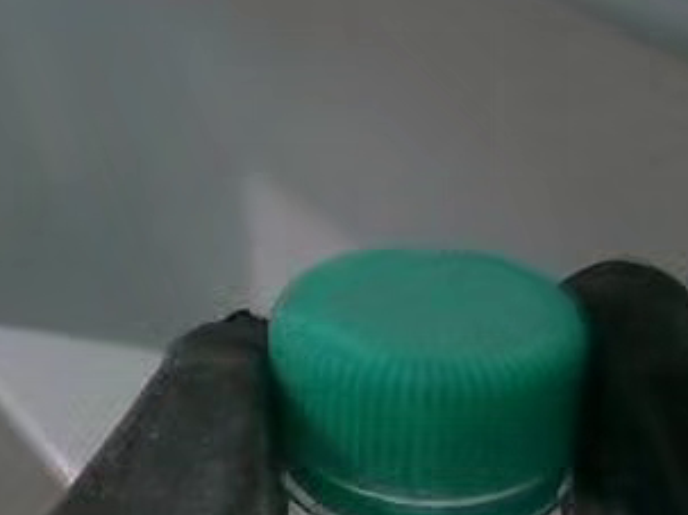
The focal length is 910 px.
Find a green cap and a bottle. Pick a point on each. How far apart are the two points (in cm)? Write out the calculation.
Green cap: at (428, 364), depth ≈ 7.5 cm
Bottle: at (428, 488), depth ≈ 7.8 cm
Gap in the image plane ≈ 1.1 cm
Depth gap = 7.8 − 7.5 = 0.3 cm
Straight-line distance = √(gap in the image plane² + depth gap²) = √(1.1² + 0.3²) = 1.1 cm
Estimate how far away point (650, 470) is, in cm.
6.7
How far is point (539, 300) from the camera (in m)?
0.08
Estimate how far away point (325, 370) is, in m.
0.08
